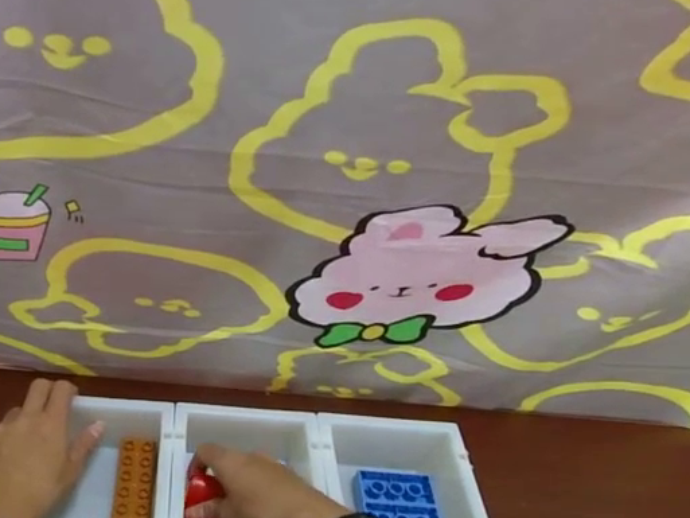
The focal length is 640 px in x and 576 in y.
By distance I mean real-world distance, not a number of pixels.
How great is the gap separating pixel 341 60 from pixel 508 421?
48.8 centimetres

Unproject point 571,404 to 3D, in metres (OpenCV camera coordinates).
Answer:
(0.218, 0.163, 0.727)

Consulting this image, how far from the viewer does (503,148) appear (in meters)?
0.450

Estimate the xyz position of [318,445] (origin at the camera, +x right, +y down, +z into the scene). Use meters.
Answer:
(-0.022, 0.169, 0.536)

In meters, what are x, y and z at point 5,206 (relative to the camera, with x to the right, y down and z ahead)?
(-0.231, -0.042, 0.405)

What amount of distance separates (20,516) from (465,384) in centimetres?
43.0

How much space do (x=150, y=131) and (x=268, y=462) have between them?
10.98 inches

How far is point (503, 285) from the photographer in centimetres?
57.4

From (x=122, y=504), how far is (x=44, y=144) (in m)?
0.329

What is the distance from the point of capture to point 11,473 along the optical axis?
0.398 meters

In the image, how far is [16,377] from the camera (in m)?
0.602

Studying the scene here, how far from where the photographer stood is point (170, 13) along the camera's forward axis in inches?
12.73

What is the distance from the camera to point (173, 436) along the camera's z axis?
19.66 inches

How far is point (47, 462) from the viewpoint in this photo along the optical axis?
0.420 m

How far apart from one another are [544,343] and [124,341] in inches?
14.35

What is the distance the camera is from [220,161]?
0.411 metres

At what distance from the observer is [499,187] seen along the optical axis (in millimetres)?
481

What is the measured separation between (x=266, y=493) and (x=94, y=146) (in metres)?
0.288
